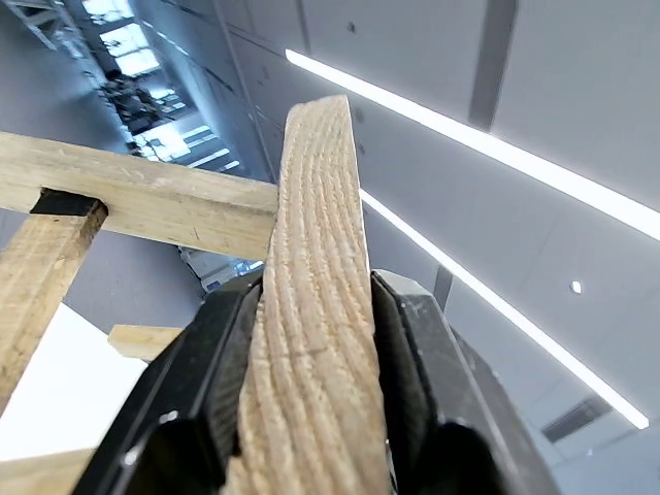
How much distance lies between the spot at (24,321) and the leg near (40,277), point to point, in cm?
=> 1.7 cm
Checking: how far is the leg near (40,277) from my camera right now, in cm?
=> 11.6 cm
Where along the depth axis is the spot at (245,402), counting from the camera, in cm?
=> 6.2 cm
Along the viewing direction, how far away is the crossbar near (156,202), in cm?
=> 12.5 cm
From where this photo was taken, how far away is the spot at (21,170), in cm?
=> 12.6 cm
